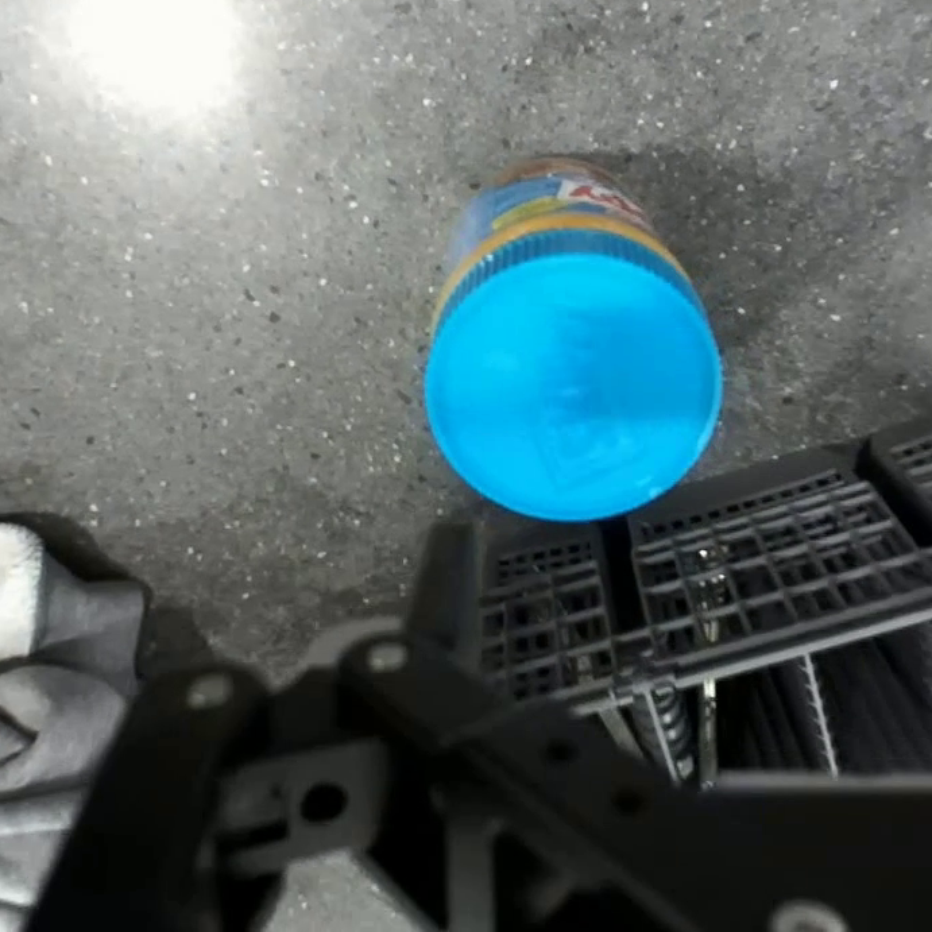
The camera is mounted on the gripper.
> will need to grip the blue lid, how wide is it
The span of the blue lid from edge to edge is 2.7 in.
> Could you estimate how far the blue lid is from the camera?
The distance from the camera to the blue lid is 8.8 in.
